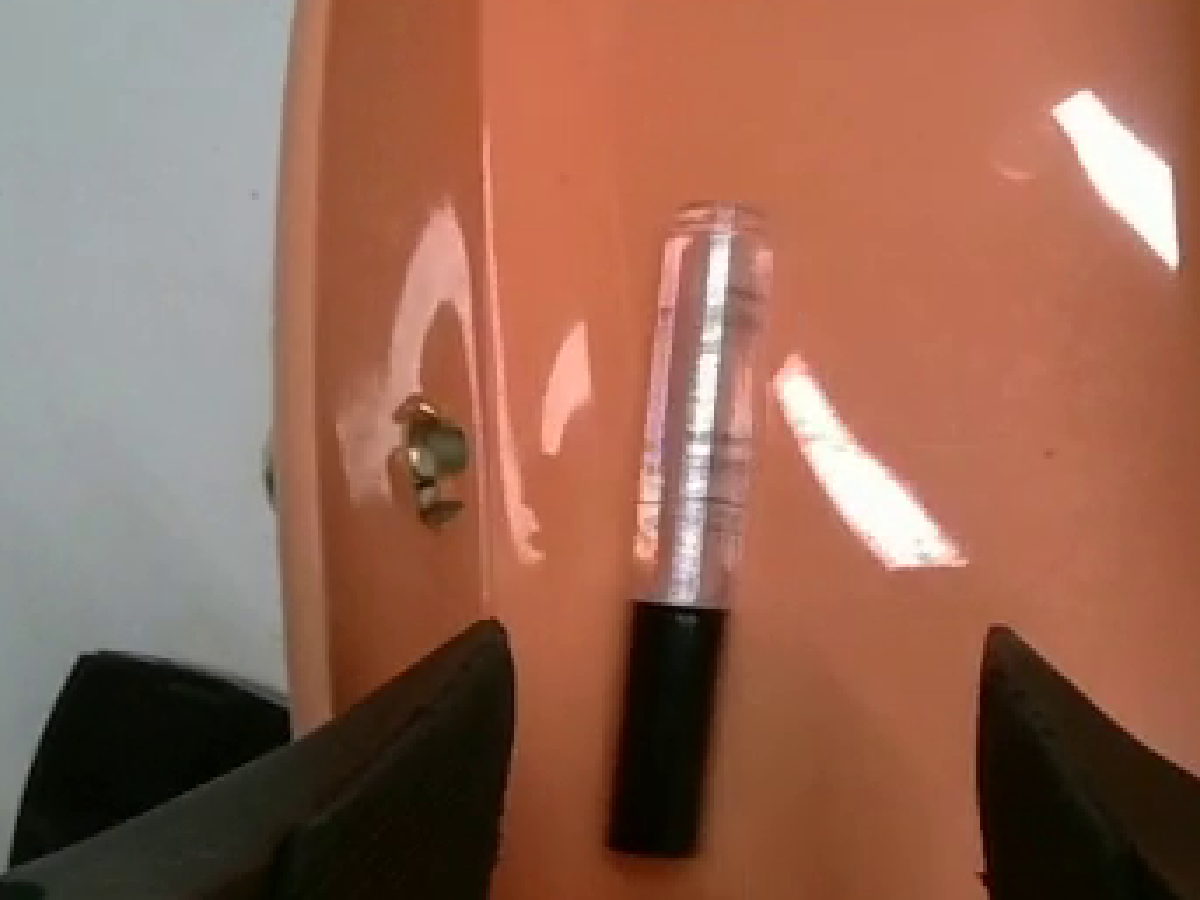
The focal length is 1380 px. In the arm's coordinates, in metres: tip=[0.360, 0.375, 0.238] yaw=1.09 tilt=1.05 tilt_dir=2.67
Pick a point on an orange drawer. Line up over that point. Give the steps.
Orange drawer: pixel (834, 61)
Spot straight below the gripper: (756, 668)
Gap right in the picture: about 0.010 m
Gap up in the picture: about 0.089 m
Picture right, in the arm's axes = (cos(yaw), sin(yaw)) = (cos(1.09), sin(1.09)) = (0.462, 0.887)
Picture up, in the arm's axes = (-sin(yaw), cos(yaw)) = (-0.887, 0.462)
Move = gap right * picture right + gap up * picture up = 0.010 * (0.462, 0.887) + 0.089 * (-0.887, 0.462) = (-0.074, 0.050) m
Target = tip + move = (0.360, 0.375) + (-0.074, 0.050) = (0.286, 0.425) m
Distance to move = sqrt((-0.074)^2 + 0.050^2) = 0.089 m
Lined up before the move (within 0.02 m)? 0.089 >= 0.02, so no
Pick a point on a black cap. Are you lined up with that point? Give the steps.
Black cap: pixel (666, 733)
Spot straight below the gripper: (756, 668)
Gap right in the picture: about -0.012 m
Gap up in the picture: about -0.010 m
Picture right, in the arm's axes = (cos(yaw), sin(yaw)) = (cos(1.09), sin(1.09)) = (0.462, 0.887)
Picture up, in the arm's axes = (-sin(yaw), cos(yaw)) = (-0.887, 0.462)
Move = gap right * picture right + gap up * picture up = -0.012 * (0.462, 0.887) + (-0.010) * (-0.887, 0.462) = (0.003, -0.015) m
Target = tip + move = (0.360, 0.375) + (0.003, -0.015) = (0.363, 0.360) m
Distance to move = sqrt(0.003^2 + (-0.015)^2) = 0.015 m
Lined up (within 0.02 m)? 0.015 < 0.02, so yes
